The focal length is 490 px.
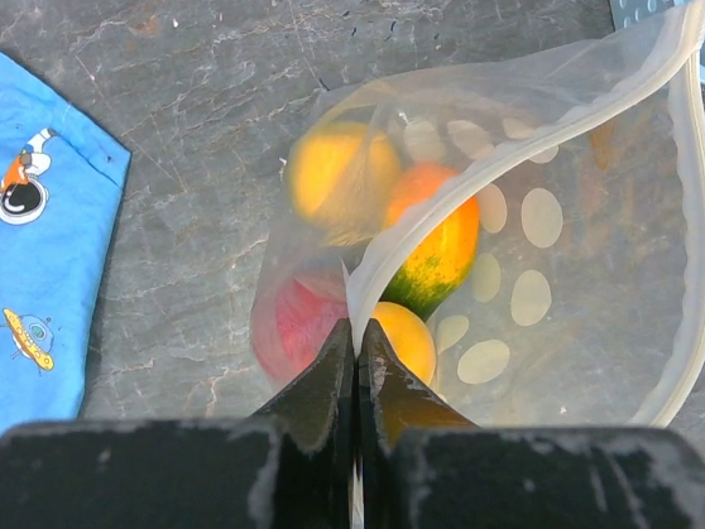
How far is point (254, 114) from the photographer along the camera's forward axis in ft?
1.18

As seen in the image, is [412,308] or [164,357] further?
[164,357]

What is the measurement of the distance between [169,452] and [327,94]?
349 mm

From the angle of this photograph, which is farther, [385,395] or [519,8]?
[519,8]

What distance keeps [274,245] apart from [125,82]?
0.16 meters

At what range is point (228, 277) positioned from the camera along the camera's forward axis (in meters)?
0.37

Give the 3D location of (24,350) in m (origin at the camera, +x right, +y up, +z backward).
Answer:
(-0.245, -0.064, -0.371)

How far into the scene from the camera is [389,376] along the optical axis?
0.10 m

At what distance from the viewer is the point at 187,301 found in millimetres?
375

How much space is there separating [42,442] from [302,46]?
1.180ft

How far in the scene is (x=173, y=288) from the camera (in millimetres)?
375

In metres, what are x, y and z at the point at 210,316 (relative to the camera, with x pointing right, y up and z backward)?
(-0.107, -0.039, -0.376)

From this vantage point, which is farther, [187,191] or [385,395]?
[187,191]

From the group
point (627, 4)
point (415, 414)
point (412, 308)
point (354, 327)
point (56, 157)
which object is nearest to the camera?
point (415, 414)

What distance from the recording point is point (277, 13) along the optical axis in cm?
35.0

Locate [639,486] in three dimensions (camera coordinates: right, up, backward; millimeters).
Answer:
(18, -14, -30)

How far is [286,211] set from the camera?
0.36m

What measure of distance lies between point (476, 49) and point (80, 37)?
0.28 meters

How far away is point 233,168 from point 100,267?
121 millimetres

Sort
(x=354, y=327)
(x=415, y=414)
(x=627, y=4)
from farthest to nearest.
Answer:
(x=627, y=4) > (x=354, y=327) > (x=415, y=414)

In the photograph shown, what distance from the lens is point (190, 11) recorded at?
13.87 inches

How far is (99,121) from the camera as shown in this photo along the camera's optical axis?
0.36m
